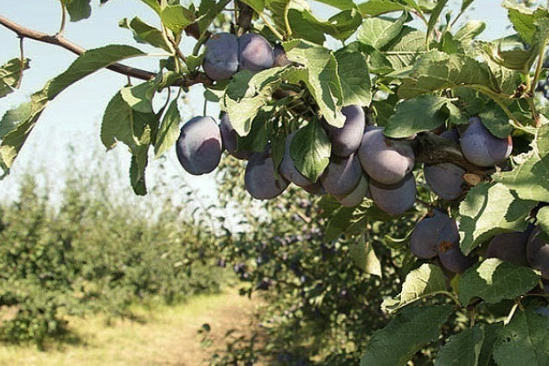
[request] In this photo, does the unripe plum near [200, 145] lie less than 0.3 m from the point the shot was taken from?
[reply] no
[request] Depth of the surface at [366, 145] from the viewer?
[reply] about 54.7 cm
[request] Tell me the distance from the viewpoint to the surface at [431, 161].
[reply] about 56.7 cm
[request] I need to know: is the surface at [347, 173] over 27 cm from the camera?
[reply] yes
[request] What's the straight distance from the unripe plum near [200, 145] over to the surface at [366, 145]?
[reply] about 12.1 cm
